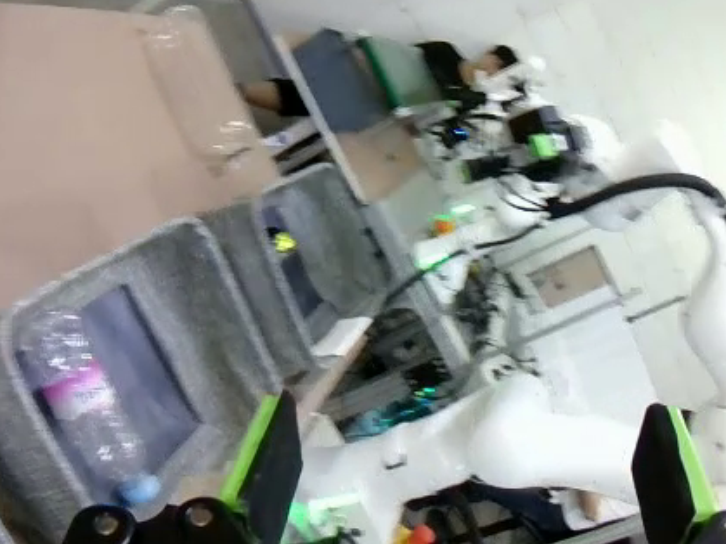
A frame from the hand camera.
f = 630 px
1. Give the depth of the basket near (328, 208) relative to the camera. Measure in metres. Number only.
0.930
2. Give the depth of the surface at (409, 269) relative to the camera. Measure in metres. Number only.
2.040
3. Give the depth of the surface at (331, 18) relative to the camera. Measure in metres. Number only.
3.587
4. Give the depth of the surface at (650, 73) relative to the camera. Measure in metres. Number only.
3.174
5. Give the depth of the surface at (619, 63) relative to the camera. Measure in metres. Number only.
3.211
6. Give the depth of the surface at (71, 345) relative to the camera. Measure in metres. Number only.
0.460
